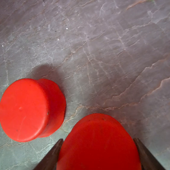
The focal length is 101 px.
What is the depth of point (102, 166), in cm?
6.3
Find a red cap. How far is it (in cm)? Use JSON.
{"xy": [98, 155], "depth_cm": 6.6}
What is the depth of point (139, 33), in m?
0.12
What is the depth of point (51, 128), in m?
0.12
